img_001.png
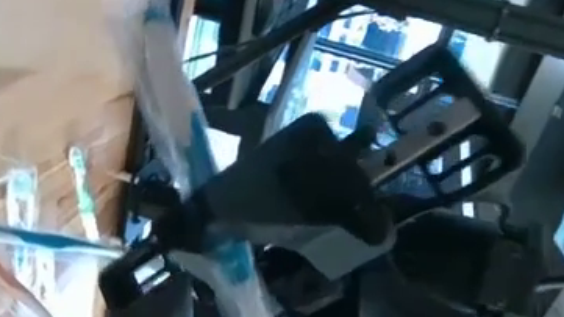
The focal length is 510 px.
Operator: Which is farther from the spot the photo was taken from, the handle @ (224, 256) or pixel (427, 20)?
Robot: pixel (427, 20)
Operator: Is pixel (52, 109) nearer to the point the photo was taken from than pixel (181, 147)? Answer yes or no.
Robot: no
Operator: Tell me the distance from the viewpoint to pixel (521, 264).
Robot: 9.8 in
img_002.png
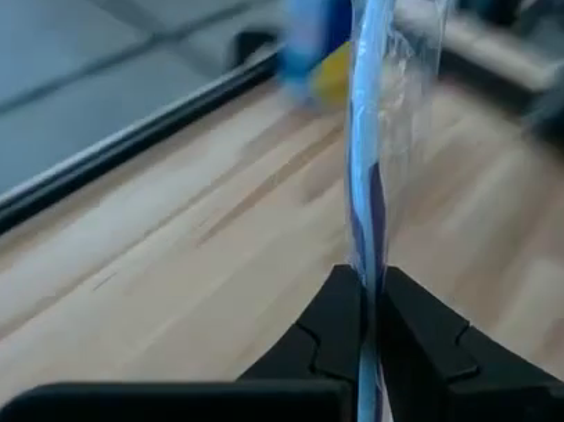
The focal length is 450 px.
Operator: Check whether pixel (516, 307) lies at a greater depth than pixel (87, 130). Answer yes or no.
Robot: no
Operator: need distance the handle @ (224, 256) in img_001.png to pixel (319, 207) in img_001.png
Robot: 1.4 in
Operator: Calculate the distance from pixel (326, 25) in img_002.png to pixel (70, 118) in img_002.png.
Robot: 61.8 in
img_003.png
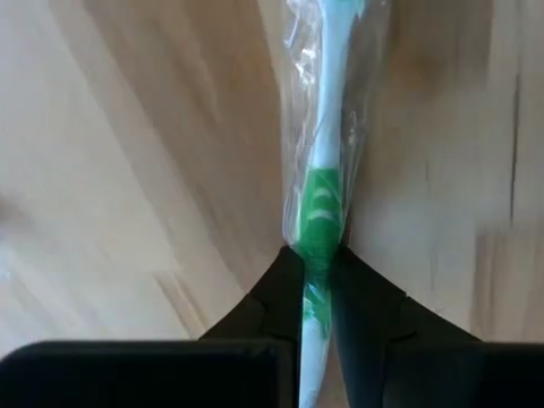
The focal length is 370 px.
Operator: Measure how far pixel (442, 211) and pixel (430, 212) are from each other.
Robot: 0.1 in
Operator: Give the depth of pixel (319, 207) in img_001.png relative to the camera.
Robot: 6.5 in
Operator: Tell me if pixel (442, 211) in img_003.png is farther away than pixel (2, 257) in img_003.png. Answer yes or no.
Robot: no
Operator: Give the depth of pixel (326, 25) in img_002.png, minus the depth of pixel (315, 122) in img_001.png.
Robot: 12.0 in
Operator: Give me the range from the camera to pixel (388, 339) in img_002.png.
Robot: 3.3 in
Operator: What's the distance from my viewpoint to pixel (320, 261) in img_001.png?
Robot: 6.9 in
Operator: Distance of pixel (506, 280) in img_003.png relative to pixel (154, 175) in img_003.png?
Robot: 3.6 in
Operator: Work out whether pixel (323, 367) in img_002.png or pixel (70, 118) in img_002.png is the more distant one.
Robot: pixel (70, 118) in img_002.png
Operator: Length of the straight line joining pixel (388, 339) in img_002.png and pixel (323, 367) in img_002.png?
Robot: 1.1 in
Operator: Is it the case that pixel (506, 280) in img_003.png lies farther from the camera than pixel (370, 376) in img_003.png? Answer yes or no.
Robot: yes
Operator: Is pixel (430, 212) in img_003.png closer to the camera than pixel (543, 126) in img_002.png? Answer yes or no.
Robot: yes
